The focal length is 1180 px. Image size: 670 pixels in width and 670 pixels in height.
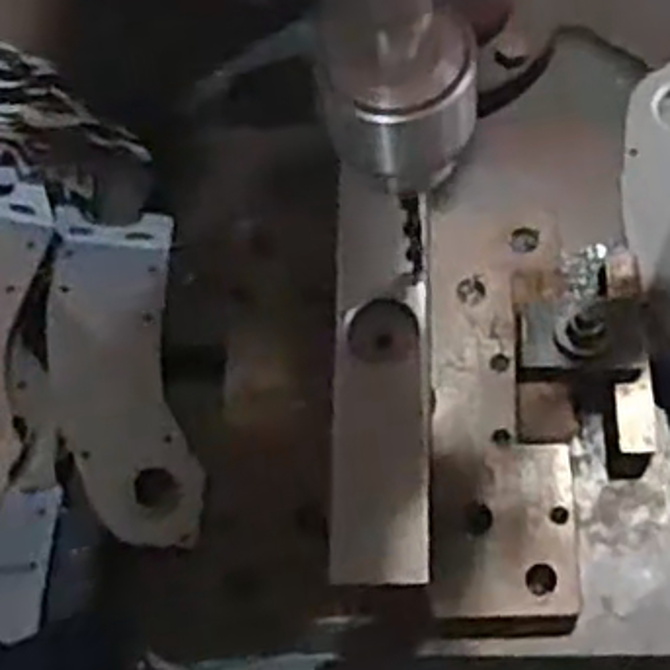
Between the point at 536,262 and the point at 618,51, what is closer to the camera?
the point at 536,262

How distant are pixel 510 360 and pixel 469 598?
0.395ft

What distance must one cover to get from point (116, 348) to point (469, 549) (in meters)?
0.216

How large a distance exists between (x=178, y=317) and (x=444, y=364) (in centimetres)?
14.7

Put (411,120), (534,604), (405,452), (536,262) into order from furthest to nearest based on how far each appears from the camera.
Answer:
(536,262)
(534,604)
(405,452)
(411,120)

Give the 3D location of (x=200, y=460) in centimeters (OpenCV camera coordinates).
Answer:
(-6.7, 6.3, 61.1)

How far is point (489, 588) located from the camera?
1.839 feet

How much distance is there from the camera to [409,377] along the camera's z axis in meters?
0.504

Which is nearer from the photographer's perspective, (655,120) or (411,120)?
(411,120)

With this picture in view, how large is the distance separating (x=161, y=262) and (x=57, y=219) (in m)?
0.059

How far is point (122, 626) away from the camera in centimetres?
61.5

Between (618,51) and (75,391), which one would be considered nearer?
(75,391)

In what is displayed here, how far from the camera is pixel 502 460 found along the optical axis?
58.4cm

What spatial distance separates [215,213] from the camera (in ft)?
2.115

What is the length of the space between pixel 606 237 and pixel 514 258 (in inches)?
2.47

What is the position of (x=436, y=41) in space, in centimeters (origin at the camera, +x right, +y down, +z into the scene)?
(3.2, -9.2, 36.6)

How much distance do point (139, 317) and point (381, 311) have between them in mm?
177

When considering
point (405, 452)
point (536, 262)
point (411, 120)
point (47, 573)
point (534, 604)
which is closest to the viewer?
point (411, 120)

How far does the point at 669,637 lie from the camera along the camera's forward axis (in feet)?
1.869

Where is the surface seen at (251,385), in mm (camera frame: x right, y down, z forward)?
(-42, 25, 607)

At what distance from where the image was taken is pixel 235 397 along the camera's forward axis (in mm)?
605

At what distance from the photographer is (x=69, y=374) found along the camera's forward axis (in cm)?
63.1

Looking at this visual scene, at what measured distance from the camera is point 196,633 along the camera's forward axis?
23.45 inches
